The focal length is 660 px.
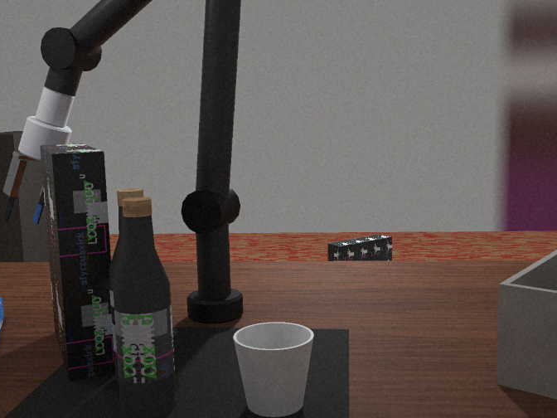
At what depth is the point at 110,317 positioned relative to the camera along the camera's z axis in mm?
809

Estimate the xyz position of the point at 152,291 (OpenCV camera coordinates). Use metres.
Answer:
(-0.131, 0.085, 0.684)

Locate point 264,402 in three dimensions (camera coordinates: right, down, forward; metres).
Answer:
(-0.014, 0.203, 0.693)

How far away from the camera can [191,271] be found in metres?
1.318

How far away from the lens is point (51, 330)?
3.245ft

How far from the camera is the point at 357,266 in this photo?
1325mm

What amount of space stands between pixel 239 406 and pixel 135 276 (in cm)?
18.5

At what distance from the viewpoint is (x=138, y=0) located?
3.279ft

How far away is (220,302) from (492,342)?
1.296 feet

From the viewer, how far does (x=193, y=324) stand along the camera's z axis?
999 millimetres

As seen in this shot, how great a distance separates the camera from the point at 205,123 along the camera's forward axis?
0.967 meters

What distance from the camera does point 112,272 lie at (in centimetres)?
76.4

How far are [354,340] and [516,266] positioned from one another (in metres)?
0.530

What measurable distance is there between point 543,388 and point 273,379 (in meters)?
0.305

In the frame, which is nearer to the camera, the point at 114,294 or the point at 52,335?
the point at 114,294
